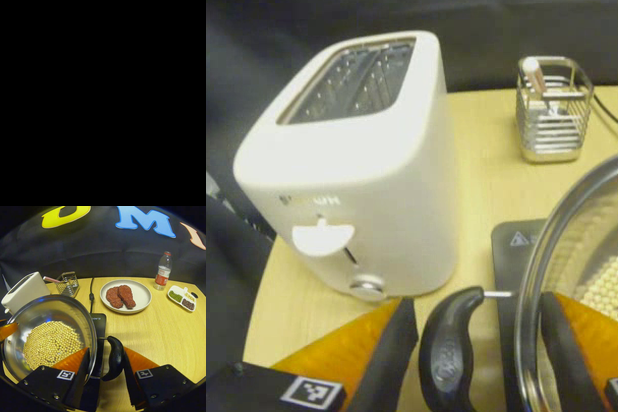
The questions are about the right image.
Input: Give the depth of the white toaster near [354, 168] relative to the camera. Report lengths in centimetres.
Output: 14.4 cm
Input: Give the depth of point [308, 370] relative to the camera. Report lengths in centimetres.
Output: 9.3 cm
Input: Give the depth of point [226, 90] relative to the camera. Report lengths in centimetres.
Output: 48.1 cm
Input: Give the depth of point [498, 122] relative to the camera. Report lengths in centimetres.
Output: 40.1 cm
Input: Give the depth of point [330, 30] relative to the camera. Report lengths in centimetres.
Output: 40.3 cm
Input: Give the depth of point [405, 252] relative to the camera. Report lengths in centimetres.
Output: 19.6 cm
